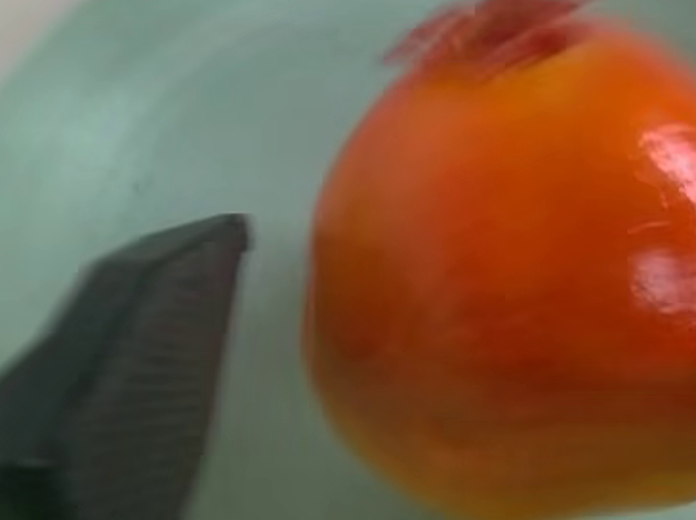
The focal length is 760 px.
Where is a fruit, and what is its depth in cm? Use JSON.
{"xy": [561, 280], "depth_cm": 7.7}
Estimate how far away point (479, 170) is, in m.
0.08
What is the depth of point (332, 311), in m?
0.09
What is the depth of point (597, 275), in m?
0.08
